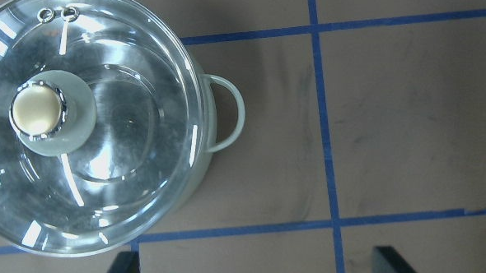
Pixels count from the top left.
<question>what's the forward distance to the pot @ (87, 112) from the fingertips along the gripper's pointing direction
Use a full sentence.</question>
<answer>The approach depth from the fingertips to the pot @ (87, 112) is about 15.5 centimeters.</answer>
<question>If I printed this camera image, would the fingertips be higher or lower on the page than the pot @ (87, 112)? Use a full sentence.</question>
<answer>The fingertips are lower in the camera image.</answer>
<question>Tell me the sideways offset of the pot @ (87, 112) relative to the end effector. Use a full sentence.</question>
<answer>The lateral move that lines the hand up with the pot @ (87, 112) is 12.3 centimeters left.</answer>
